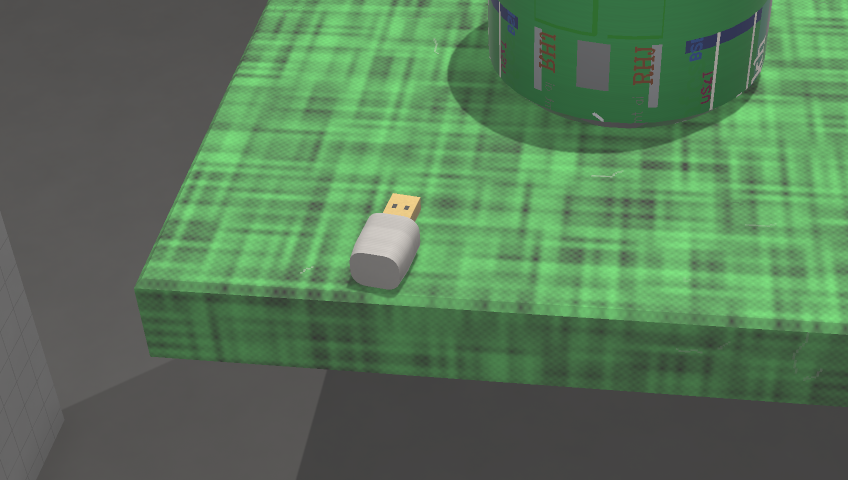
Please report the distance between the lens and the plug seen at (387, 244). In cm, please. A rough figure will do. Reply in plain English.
The camera is 36 centimetres from the plug seen at (387, 244).
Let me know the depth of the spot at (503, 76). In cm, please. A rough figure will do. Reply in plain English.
Estimated at 43 centimetres.
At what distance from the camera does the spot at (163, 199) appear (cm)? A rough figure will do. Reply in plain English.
I'd estimate 146 centimetres.
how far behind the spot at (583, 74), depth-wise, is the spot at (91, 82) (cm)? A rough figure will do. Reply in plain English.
Around 125 centimetres, I think.
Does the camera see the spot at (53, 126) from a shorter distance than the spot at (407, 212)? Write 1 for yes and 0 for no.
0
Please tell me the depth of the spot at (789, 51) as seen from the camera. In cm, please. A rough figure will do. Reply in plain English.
Close to 45 centimetres.
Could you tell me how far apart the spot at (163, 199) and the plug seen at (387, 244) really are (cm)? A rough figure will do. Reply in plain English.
approx 114 centimetres
